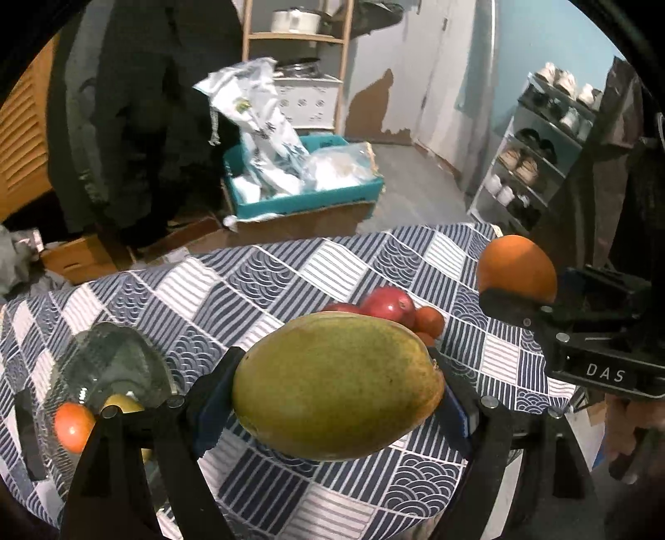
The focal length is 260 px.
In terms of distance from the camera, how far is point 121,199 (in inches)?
15.01

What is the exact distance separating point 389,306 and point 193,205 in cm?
64.4

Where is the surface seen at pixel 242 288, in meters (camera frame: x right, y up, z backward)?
(-0.113, -0.010, -0.314)

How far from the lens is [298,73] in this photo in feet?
1.99

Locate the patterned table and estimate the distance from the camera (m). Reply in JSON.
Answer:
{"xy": [258, 283], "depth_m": 0.325}

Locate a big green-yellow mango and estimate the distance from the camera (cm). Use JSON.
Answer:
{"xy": [337, 384], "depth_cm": 7.3}

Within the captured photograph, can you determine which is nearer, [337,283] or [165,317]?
[165,317]

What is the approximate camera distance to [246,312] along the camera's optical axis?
296mm

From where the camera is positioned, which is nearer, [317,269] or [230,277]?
[230,277]

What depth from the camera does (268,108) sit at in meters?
0.49

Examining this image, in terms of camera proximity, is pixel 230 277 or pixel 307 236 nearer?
pixel 230 277

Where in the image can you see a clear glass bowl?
(112, 362)

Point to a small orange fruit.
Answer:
(73, 428)

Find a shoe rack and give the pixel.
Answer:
(536, 158)

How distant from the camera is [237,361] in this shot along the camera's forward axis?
0.312 ft

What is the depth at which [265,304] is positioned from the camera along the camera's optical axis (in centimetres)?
31.2

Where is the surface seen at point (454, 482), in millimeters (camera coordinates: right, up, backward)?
(131, -215, -182)

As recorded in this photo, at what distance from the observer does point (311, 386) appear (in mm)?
73

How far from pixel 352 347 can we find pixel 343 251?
0.29 meters

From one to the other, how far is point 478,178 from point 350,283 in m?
1.39

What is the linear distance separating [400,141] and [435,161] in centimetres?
30.8

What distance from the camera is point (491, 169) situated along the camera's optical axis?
0.98 m

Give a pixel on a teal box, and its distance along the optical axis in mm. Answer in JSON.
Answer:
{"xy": [304, 195], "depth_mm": 495}
